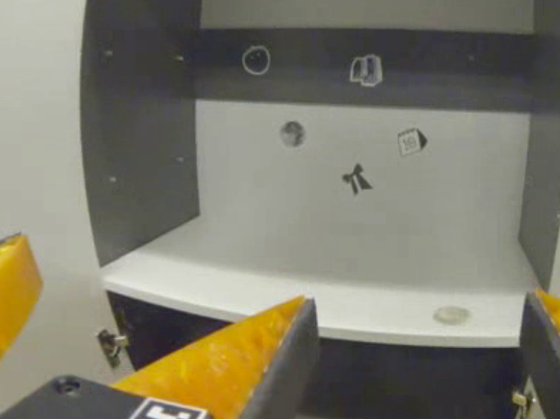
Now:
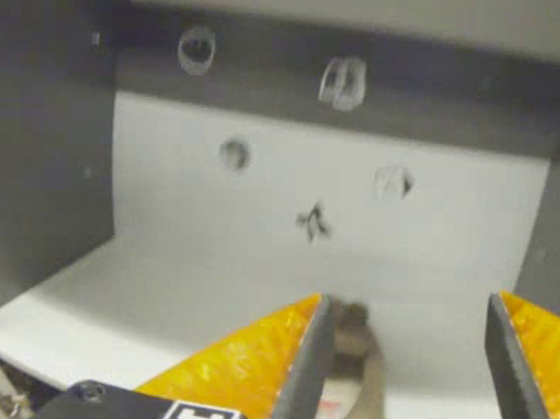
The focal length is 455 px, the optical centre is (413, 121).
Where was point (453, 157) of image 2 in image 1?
[455, 116]
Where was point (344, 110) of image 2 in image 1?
[369, 92]
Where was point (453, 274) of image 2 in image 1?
[466, 207]
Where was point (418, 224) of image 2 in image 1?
[434, 172]
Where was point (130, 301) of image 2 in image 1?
[218, 246]
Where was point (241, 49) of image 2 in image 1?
[287, 55]
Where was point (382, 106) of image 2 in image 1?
[397, 85]
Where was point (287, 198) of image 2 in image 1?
[333, 163]
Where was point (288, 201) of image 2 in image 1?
[335, 165]
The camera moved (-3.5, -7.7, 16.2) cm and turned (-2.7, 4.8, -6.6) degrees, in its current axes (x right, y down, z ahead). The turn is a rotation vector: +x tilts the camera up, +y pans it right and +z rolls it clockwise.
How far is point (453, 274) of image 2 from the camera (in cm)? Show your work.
Match in image 1: (466, 207)
Lens distortion: too large to triangulate
Depth ≈ 48.9 cm
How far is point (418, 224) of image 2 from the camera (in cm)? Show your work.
Match in image 1: (434, 172)
Lens distortion: too large to triangulate
Depth ≈ 48.3 cm
